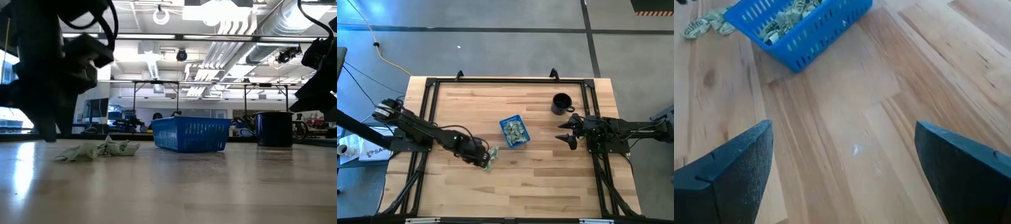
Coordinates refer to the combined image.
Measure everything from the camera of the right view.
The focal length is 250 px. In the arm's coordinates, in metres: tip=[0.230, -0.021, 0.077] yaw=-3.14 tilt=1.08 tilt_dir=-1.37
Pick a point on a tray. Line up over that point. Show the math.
Tray: at (805, 22)
Going straight down, the gripper lands at: (885, 191)
Gap right in the image ≈ -0.047 m
Gap up in the image ≈ 0.150 m
Image right, in the arm's axes = (cos(yaw), sin(yaw)) = (cos(-3.14), sin(-3.14)) = (-1.000, -0.002)
Image up, in the arm's axes = (-sin(yaw), cos(yaw)) = (0.002, -1.000)
Move = gap right × image right + gap up × image up = -0.047 × (-1.000, -0.002) + 0.150 × (0.002, -1.000) = (0.047, -0.150) m
New position = tip + move = (0.230, -0.021) + (0.047, -0.150) = (0.277, -0.171) m
Length of the move = √(0.047² + (-0.150)²) = 0.157 m
Already lined up (within 0.02 m)? 0.157 ≥ 0.02, so no
